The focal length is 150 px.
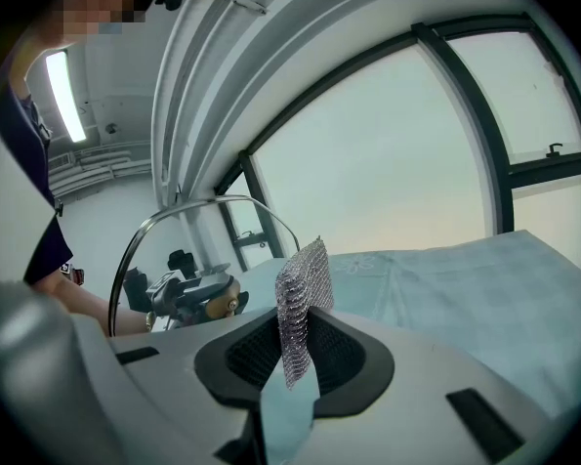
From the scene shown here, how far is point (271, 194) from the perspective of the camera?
142.0 centimetres

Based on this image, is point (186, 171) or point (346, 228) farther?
point (186, 171)

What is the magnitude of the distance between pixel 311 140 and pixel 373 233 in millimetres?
779

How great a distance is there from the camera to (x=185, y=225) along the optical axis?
2.493m

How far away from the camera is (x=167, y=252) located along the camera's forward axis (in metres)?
2.264

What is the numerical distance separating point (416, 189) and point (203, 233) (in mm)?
2624

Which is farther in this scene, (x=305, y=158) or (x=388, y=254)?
(x=305, y=158)

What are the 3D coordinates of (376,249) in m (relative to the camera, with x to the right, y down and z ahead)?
(0.562, 0.111, 0.878)

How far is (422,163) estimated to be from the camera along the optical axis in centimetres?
56.5

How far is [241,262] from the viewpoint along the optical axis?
2.249 metres

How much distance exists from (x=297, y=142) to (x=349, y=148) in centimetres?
42.9

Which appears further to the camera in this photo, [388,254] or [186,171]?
[186,171]

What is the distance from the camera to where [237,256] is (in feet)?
7.334

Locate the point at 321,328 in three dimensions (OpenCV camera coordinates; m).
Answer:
(0.019, 0.059, 0.080)

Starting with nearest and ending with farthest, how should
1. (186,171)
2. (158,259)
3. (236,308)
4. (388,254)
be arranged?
(236,308), (388,254), (186,171), (158,259)

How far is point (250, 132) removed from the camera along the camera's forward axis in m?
1.134

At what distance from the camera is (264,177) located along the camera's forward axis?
1424 millimetres

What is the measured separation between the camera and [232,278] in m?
0.216

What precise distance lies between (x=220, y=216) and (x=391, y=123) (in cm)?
224.5

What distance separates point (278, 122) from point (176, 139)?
952mm

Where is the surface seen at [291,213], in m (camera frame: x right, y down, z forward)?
(0.008, -0.171, 1.313)

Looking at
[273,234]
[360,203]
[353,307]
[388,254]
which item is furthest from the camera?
[273,234]

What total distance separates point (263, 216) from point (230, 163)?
78.8 centimetres
